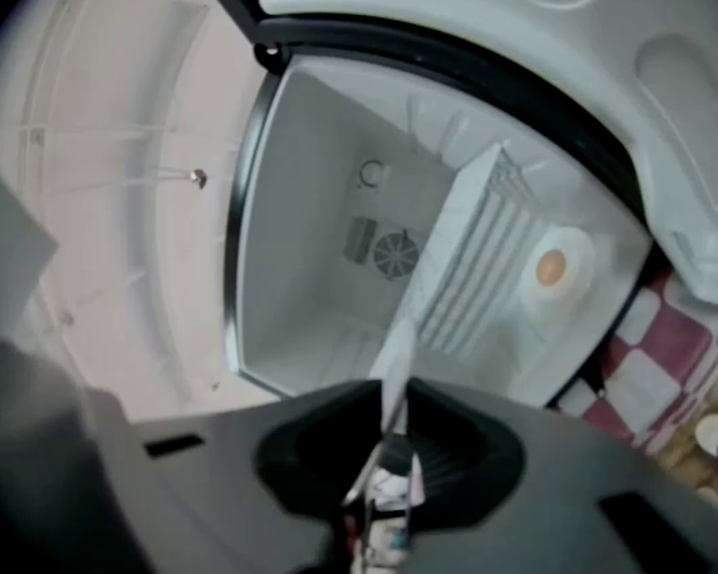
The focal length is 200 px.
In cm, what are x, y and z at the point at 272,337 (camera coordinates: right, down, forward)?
(-13.7, 7.9, 31.2)

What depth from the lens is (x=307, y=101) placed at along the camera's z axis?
14.9cm

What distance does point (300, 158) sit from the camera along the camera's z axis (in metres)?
0.19

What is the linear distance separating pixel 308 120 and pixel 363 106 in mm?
59

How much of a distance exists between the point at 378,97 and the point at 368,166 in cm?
17.5

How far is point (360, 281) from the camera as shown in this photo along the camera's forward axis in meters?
0.40

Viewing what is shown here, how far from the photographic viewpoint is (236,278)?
0.20 m

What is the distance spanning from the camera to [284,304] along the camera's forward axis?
0.31m

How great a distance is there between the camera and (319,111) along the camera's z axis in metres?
0.17

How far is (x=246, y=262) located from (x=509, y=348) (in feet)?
1.32

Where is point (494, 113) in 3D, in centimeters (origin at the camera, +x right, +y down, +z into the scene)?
(9.2, -12.4, 9.7)

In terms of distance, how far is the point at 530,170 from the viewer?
0.477 feet

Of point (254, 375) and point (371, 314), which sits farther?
point (371, 314)

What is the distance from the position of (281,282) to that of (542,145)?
1.049 ft

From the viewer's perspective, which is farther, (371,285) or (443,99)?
(371,285)

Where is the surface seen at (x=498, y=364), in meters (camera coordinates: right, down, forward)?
(0.244, 0.141, 0.300)

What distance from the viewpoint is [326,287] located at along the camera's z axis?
16.56 inches

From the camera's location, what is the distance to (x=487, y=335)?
359 millimetres

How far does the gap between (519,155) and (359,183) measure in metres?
0.25

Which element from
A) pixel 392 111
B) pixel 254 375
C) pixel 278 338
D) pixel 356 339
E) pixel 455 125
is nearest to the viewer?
pixel 455 125

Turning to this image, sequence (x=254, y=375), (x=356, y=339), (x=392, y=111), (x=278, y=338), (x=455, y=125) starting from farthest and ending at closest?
1. (x=356, y=339)
2. (x=278, y=338)
3. (x=254, y=375)
4. (x=392, y=111)
5. (x=455, y=125)

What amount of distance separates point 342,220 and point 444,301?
0.824 ft
